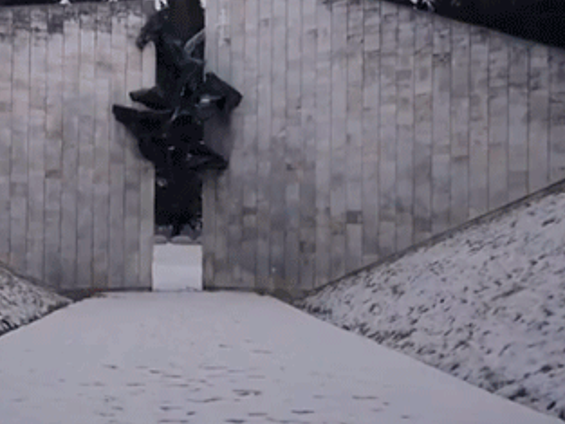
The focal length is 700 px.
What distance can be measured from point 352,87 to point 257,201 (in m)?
2.57

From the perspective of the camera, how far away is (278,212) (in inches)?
506

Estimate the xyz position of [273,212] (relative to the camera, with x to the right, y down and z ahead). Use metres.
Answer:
(-0.28, 0.02, 12.85)

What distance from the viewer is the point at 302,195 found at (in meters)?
12.8

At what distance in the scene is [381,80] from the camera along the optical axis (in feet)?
42.2

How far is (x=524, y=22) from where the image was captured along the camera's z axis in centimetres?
3681

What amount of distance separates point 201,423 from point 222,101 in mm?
9453

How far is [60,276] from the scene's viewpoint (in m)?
11.9

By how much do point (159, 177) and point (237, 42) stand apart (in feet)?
9.32

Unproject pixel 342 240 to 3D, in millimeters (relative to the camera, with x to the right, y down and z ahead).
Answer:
(922, 538, 12732)

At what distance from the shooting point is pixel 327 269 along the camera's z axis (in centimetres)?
1272

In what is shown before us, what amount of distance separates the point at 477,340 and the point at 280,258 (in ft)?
22.0

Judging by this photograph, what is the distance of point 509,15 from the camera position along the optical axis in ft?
124

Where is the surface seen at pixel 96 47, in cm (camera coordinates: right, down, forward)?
(-342, -294, 1241)

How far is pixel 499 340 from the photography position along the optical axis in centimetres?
609

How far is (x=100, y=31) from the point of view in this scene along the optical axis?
490 inches

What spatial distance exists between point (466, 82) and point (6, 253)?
8389 millimetres

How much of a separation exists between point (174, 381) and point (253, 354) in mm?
1353
